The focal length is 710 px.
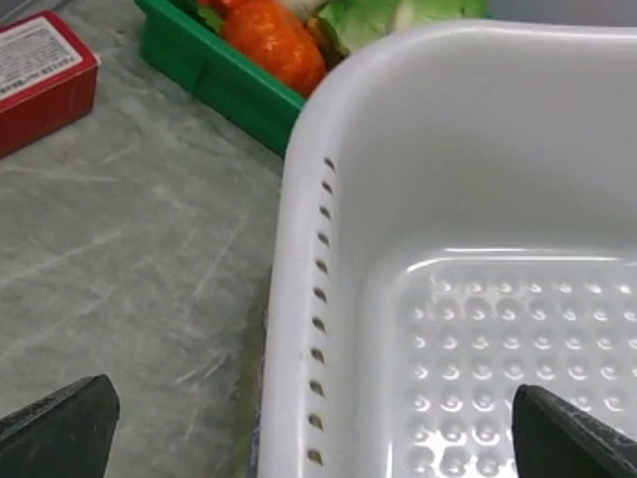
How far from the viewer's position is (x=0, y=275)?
1.319 feet

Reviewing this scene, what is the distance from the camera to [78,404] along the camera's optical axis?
5.13 inches

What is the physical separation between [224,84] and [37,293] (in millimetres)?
192

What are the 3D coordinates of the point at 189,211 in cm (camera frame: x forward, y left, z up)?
(47.9, 8.5, 1.7)

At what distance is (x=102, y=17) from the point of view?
532mm

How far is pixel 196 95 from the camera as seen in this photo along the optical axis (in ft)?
1.727

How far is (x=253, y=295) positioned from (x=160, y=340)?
0.071 meters

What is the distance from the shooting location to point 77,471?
12.8cm

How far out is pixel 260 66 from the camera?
49.5 centimetres

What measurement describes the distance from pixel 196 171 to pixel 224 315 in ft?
0.354

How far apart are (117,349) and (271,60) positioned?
8.68 inches

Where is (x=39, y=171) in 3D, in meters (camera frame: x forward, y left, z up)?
(0.446, 0.171, 0.040)

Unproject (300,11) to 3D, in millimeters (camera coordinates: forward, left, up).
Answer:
(559, 13, 171)

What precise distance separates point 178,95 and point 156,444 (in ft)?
0.835

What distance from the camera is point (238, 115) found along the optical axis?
0.518 metres

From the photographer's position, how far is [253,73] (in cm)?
47.6

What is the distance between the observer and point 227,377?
1.407ft

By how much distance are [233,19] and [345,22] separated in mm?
89
